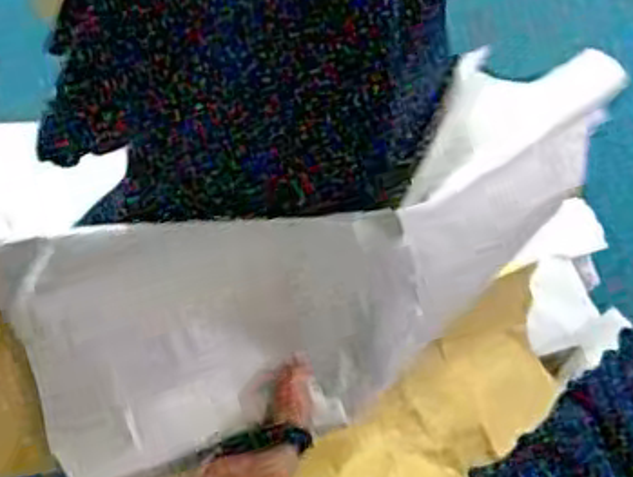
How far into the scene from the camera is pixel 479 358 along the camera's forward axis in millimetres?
1176

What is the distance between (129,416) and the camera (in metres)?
0.547

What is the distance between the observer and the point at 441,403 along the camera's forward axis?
1.140 metres

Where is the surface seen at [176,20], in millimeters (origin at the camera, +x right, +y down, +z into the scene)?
(-63, -98, 450)

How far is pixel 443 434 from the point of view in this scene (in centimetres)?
112.6

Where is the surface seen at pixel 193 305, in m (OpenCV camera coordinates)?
(-0.065, 0.036, 0.539)

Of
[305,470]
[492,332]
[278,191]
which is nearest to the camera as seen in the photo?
[278,191]

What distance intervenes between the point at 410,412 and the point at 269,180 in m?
0.657

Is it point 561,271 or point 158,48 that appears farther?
point 561,271

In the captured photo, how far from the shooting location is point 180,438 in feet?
1.832

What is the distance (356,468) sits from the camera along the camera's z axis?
1.068 m

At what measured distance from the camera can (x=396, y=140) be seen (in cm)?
51.0

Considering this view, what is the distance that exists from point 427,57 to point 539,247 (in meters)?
0.802

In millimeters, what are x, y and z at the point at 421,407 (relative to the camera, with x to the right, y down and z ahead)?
(114, 183, 1132)

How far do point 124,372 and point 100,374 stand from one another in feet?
0.041

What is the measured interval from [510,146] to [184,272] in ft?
0.637

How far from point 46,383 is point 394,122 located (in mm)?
227

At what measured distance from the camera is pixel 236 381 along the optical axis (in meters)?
0.560

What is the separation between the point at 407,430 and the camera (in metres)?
1.114

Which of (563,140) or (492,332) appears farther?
(492,332)

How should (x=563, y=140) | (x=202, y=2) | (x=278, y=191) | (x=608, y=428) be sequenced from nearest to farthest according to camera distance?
(x=202, y=2), (x=278, y=191), (x=563, y=140), (x=608, y=428)

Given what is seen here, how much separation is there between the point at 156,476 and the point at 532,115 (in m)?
0.299

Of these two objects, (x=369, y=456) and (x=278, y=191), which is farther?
(x=369, y=456)
